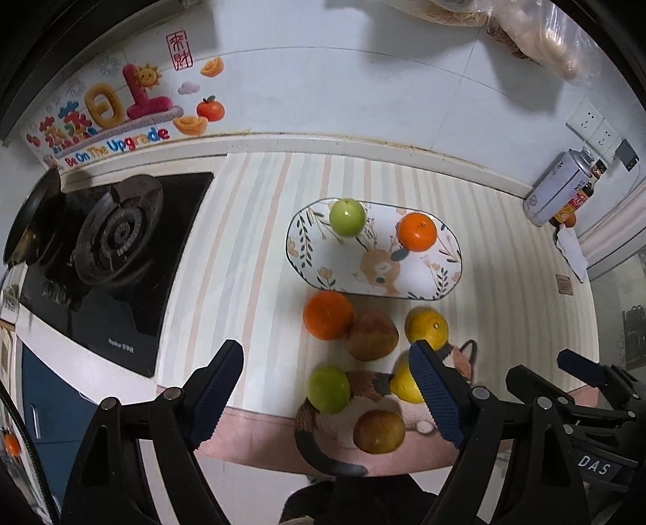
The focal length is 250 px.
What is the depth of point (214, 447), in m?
0.26
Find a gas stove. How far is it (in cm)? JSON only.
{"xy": [117, 242], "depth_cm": 35.6}
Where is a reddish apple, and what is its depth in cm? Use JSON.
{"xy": [372, 335], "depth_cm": 27.6}
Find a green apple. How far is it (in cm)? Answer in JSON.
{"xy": [347, 217], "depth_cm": 33.9}
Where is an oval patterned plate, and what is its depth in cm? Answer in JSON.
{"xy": [424, 279], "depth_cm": 36.2}
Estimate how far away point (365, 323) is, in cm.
28.5
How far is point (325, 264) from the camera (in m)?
0.37
